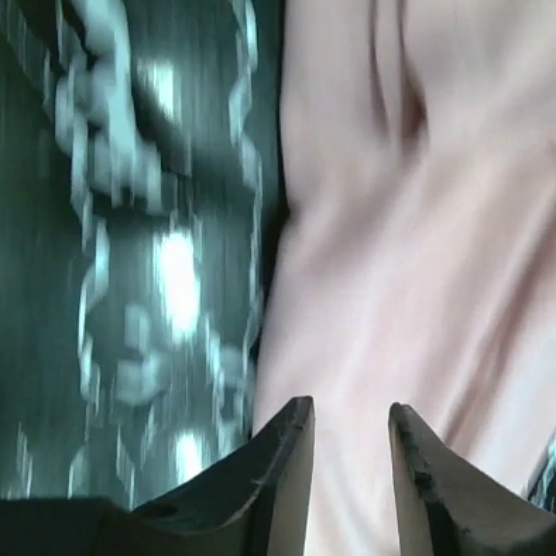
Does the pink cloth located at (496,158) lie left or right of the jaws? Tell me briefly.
Hmm, right.
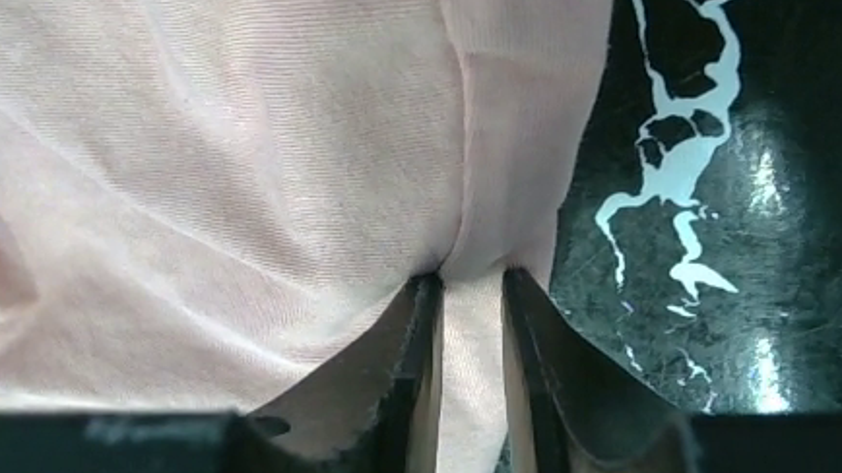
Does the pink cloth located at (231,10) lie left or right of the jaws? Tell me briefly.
Hmm, left.
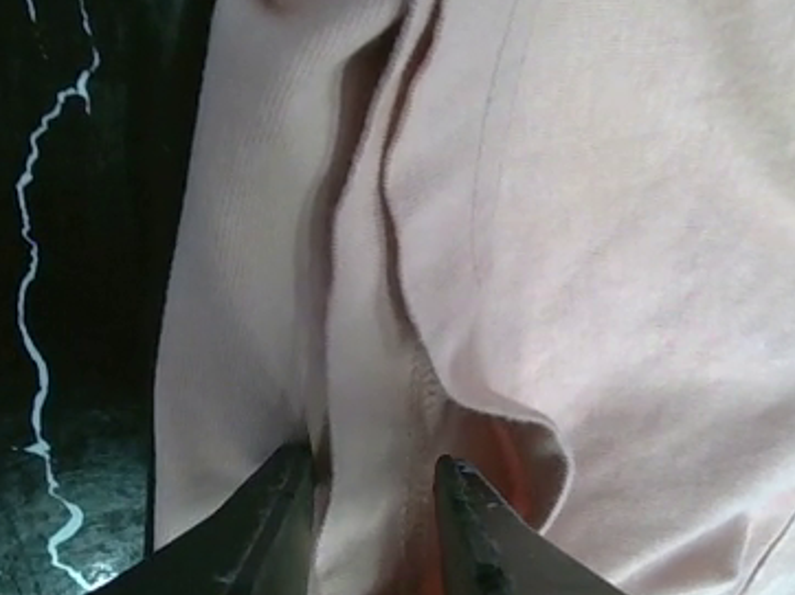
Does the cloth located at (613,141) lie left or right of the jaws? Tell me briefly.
Hmm, right.
